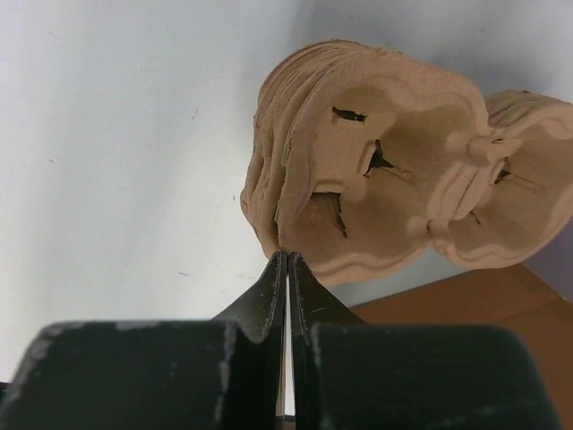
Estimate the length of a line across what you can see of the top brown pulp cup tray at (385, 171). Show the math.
Actual span ≈ 9.8 cm
Opposite edges: (395, 270), (431, 66)
Span in pixels = √((431 - 395)² + (270 - 66)²) = 207 px
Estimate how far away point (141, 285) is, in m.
0.28
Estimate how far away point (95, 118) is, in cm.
20.9
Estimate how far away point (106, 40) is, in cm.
19.0
